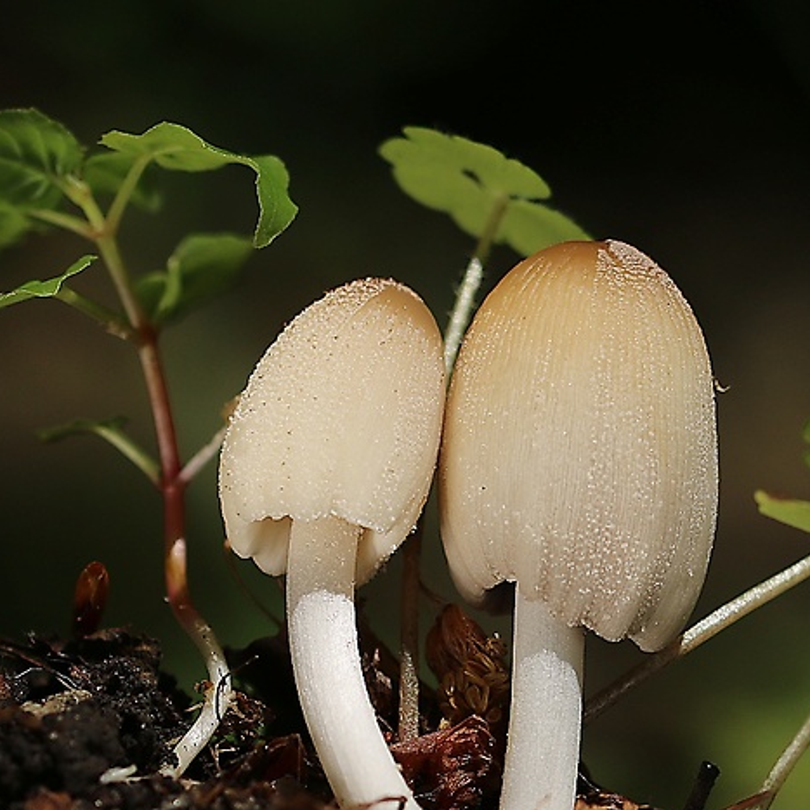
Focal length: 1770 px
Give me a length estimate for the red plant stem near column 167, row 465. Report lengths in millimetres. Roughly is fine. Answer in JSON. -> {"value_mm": 29}
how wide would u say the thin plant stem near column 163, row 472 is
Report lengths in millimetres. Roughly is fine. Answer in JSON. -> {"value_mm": 2}
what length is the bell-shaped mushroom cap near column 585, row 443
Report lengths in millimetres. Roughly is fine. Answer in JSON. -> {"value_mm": 30}
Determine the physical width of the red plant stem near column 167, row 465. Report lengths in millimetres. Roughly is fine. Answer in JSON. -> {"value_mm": 2}
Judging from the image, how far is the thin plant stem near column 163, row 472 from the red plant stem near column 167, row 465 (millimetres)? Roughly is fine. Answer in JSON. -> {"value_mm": 1}
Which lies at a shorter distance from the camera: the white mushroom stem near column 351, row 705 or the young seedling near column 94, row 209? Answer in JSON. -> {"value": "white mushroom stem"}
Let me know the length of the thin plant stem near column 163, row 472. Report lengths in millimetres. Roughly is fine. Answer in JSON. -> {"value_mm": 53}
